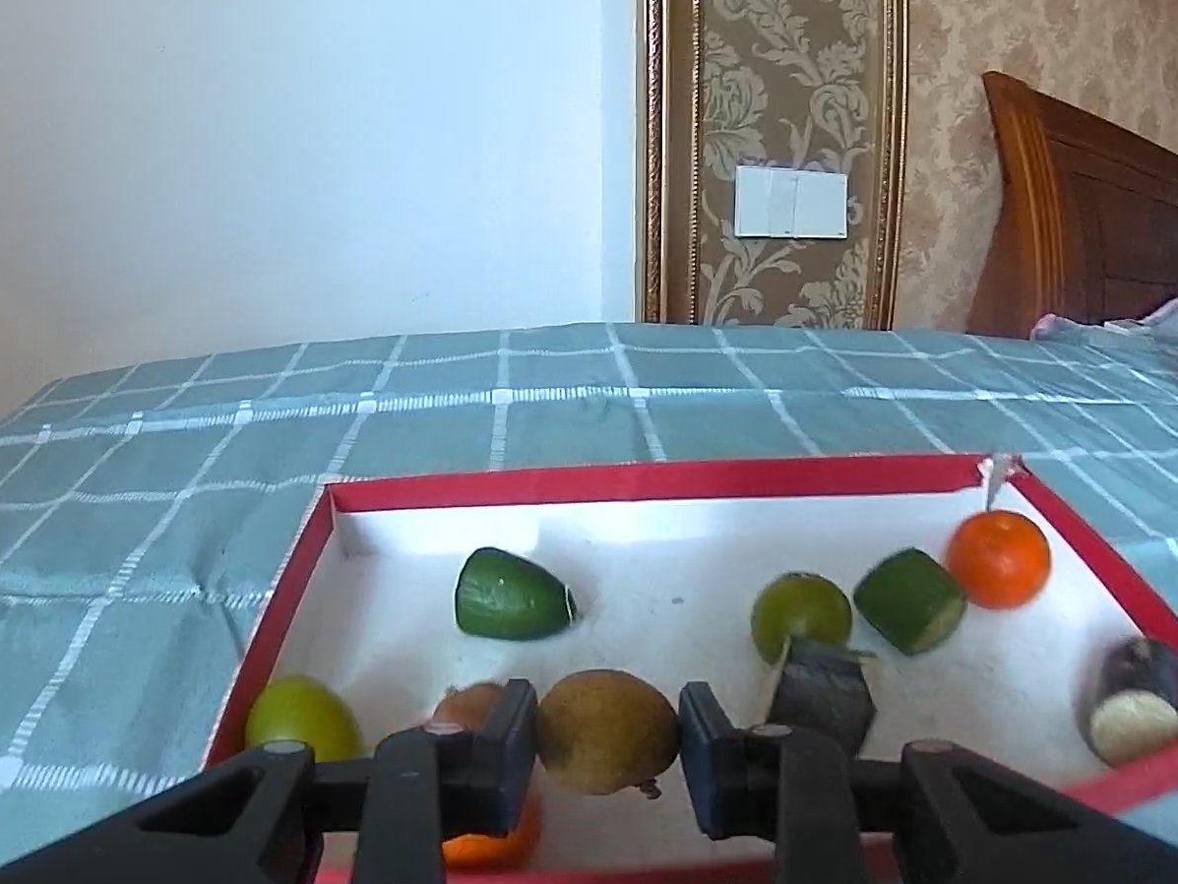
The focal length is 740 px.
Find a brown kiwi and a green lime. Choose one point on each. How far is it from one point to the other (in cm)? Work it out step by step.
Brown kiwi: at (607, 730), depth ≈ 13.4 cm
Green lime: at (302, 721), depth ≈ 17.8 cm
Offset in the image plane ≈ 8.3 cm
Depth offset = 17.8 - 13.4 = 4.4 cm
Distance = √(offset in the image plane² + depth offset²) = √(8.3² + 4.4²) = 9.4 cm
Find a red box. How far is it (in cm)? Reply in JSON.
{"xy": [651, 477], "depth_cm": 31.0}
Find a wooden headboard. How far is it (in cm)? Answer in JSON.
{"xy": [1114, 221], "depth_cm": 103.3}
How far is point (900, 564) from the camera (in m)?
0.253
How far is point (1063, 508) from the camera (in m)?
0.284
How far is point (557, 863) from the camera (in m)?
0.179
